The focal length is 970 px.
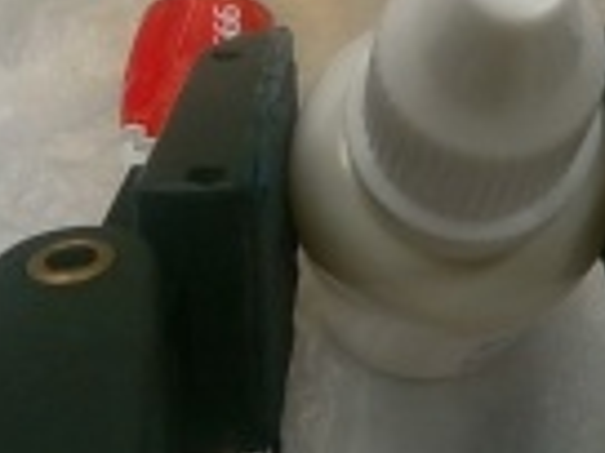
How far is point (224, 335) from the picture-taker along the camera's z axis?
0.086m

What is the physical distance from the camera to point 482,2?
0.076m

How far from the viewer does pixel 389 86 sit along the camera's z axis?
3.33 inches

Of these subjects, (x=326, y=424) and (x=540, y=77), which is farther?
(x=326, y=424)

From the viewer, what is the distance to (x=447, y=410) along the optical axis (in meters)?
0.125

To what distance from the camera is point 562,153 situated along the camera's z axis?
85 millimetres

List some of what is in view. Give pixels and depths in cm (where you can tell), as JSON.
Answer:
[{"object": "small white dropper bottle", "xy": [473, 162], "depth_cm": 8.4}, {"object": "red tube", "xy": [184, 51]}]

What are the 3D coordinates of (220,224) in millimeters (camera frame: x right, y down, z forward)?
(-7, 0, 82)

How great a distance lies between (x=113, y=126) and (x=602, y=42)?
8.9cm

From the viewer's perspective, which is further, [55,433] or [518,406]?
[518,406]

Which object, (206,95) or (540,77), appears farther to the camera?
(206,95)

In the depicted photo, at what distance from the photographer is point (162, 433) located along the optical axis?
0.210 feet

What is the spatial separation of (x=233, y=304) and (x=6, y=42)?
0.314ft

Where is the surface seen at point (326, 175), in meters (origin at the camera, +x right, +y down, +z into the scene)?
(0.003, -0.005, 0.098)

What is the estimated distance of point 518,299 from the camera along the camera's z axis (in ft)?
0.326

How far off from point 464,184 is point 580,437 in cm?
5.2

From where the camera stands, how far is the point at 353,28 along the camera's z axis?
16.3cm
